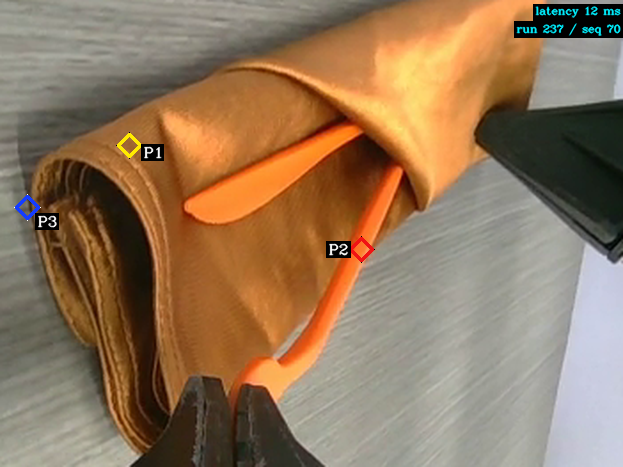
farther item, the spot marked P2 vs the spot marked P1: the spot marked P2
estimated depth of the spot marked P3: 14.7 cm
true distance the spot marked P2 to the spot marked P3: 9.6 cm
